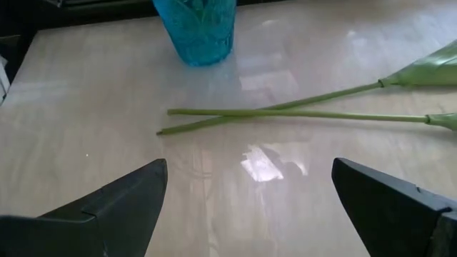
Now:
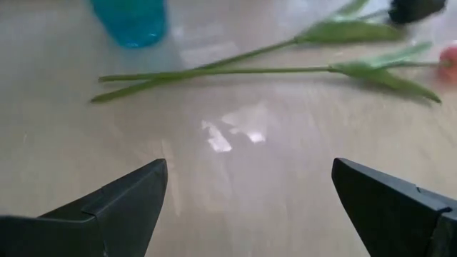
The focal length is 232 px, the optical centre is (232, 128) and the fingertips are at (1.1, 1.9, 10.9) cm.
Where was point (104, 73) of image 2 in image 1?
[172, 104]
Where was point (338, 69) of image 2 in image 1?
[441, 122]
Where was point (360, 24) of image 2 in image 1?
out of view
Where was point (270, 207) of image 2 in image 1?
out of view
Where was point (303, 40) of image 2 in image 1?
[390, 83]
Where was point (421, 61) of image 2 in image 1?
out of view
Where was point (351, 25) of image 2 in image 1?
[454, 69]
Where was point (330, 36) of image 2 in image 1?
[427, 80]
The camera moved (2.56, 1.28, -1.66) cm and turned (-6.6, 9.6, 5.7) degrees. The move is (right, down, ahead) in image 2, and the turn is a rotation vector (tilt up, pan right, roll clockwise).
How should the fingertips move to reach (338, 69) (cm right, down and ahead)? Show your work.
Match in image 1: (441, 122)
Lens distortion: small
Corrected for the turn = (441, 122) rotated by (6.6, -9.6, -5.7) degrees = (379, 81)
Disparity in x = 379 - 338 = 41 px
Pixels from centre = 379 - 232 = 147 px
Depth = (focal length · move right - pixels from centre · move ahead) / disparity = (232 · 2.56 - 147 · (-1.66)) / 41 = (593.92 - (-244.02)) / 41 = 837.94 / 41 = 20.4 cm
Right of the camera = (x - centre x) · depth / focal length = (338 - 232) · 20.4 / 232 = 9.3 cm
Down from the camera = (y - centre y) · depth / focal length = (69 - 128) · 20.4 / 232 = -5.2 cm
From the fingertips = (right, down, depth) - fingertips = (9.3, -5.2, 20.4) - (1.1, 1.9, 10.9) = (8.2, -7.1, 9.5) cm
If I closed now, would that point be between the fingertips? no
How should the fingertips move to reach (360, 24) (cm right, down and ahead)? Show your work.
Match in image 1: out of view, so can't triangulate
Depth ≈ 22.2 cm
Right of the camera = (x - centre x) · depth / focal length = (360 - 232) · 22.2 / 232 = 12.2 cm
Down from the camera = (y - centre y) · depth / focal length = (24 - 128) · 22.2 / 232 = -10.0 cm
From the fingertips = (right, down, depth) - fingertips = (12.2, -10.0, 22.2) - (1.1, 1.9, 10.9) = (11.1, -11.9, 11.3) cm
If I closed now, would that point be between the fingertips? no
